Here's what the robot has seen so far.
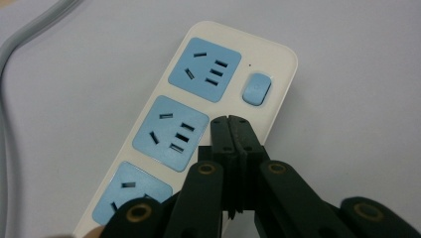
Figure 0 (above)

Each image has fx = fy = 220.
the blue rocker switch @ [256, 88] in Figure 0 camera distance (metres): 0.118
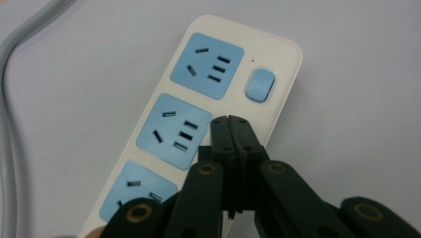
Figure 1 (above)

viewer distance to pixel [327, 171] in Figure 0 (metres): 0.132
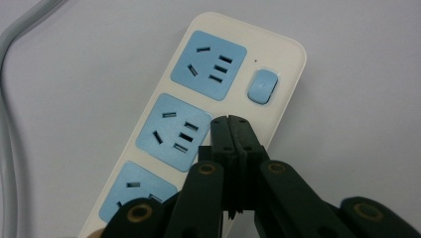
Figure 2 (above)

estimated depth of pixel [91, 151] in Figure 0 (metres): 0.155
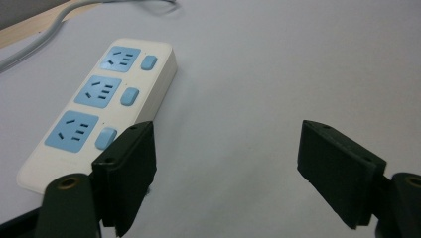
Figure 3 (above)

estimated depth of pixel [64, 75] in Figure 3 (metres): 0.255
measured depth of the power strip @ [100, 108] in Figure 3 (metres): 0.186
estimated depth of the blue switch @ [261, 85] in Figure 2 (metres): 0.114
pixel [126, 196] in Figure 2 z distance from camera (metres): 0.114
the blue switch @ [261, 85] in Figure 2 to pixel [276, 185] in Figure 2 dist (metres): 0.064
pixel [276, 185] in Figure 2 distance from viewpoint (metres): 0.062
